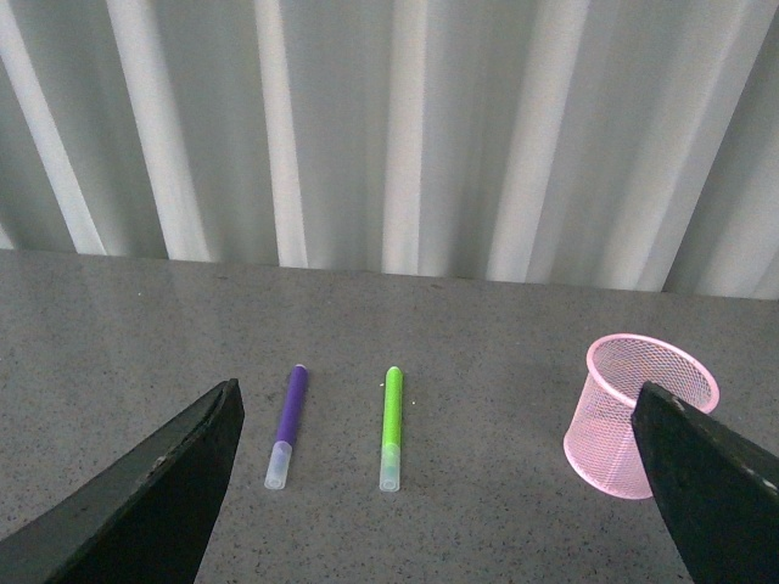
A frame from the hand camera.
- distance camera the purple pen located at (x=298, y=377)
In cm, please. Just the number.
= 46.7
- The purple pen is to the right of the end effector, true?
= No.
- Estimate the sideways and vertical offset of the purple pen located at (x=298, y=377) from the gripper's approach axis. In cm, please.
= 9.6 left; 23.0 down
